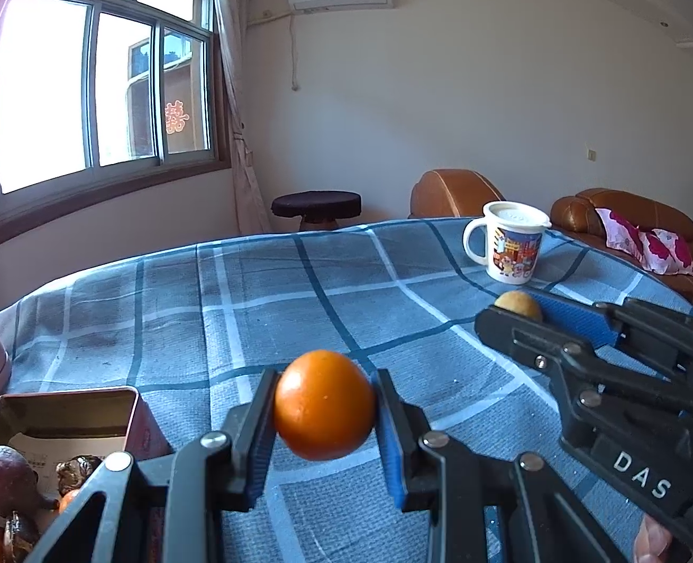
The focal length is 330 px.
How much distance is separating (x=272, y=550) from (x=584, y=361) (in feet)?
0.530

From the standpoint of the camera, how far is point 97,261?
105.0cm

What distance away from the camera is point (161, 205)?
147.7cm

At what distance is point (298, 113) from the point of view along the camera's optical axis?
2.263m

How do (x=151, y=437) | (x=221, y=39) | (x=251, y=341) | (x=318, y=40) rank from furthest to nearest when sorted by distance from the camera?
(x=318, y=40) > (x=221, y=39) > (x=251, y=341) > (x=151, y=437)

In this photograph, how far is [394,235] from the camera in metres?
0.454

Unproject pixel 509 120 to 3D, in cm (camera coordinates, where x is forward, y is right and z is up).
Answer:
(208.0, 128.9, 126.7)

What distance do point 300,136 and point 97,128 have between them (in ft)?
5.250

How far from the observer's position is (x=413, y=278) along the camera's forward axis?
419 millimetres

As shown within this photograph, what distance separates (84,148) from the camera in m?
0.971

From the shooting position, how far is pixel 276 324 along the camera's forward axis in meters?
0.318

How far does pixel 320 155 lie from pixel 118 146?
152.0cm

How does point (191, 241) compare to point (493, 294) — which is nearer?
point (493, 294)

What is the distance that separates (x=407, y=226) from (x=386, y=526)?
1.321ft

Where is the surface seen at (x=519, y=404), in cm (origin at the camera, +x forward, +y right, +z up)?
(20.9, 13.4, -9.2)

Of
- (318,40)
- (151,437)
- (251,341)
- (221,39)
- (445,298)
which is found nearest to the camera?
(151,437)

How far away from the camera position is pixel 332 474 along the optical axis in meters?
0.167

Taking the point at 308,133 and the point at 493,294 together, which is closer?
the point at 493,294

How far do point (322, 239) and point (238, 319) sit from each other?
16.4 cm

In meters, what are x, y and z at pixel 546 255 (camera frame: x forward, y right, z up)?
(0.442, 0.318, 0.045)

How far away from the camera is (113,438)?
0.167 metres

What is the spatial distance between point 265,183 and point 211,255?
2.304 m
